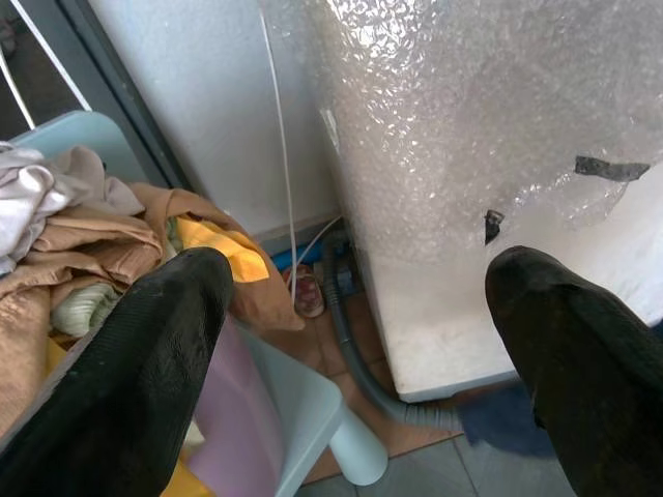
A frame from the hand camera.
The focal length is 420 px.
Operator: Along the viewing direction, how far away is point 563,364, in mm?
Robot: 72 millimetres
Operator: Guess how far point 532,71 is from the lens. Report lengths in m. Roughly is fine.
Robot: 0.31 metres
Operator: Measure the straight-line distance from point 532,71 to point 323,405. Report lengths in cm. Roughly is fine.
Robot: 46 centimetres
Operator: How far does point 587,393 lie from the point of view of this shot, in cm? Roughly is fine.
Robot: 7 centimetres
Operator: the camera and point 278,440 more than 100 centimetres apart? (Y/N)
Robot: N
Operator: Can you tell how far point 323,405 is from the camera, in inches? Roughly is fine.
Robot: 22 inches
